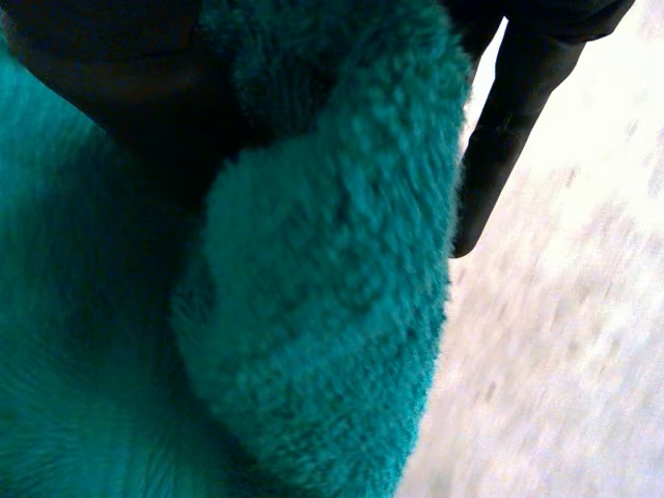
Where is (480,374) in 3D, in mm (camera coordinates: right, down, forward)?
(172, 145, 460)

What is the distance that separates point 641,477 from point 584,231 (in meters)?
0.282

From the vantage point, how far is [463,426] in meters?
0.440

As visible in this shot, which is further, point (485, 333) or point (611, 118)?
point (611, 118)

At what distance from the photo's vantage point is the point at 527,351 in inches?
18.57

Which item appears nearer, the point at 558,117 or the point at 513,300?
the point at 513,300

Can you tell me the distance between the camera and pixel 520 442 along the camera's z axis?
1.436 feet

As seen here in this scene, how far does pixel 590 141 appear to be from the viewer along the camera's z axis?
0.576 meters

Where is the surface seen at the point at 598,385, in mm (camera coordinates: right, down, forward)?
(309, 160, 463)

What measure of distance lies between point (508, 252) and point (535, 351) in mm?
122

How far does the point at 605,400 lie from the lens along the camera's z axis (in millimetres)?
458

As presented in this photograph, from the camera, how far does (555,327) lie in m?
0.483

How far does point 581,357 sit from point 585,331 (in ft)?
0.106

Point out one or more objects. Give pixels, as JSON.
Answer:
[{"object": "green cloth", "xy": [312, 312]}]

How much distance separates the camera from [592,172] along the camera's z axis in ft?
1.835

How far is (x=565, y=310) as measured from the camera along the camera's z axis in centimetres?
49.1

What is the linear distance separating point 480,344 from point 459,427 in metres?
0.095

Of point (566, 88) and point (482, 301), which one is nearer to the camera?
point (482, 301)
